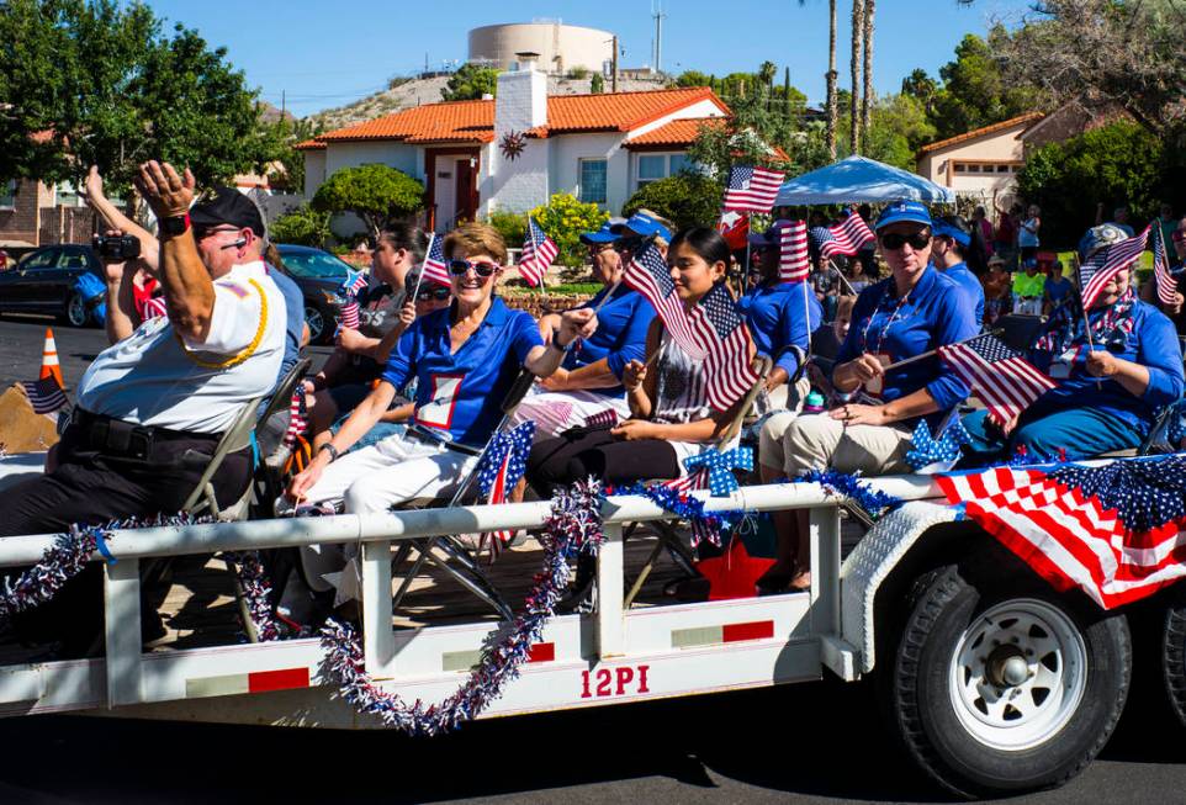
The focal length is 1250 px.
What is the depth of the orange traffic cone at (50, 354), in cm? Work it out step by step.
Edges: (48, 326), (61, 388)
Real size ≈ 38.1 cm
Size in the image = √((61 − 48)² + (388 − 326)²) = 63 px
Depth = focal length × real size ÷ size in the image = 1250 × 38.1 ÷ 63 = 756.0 cm
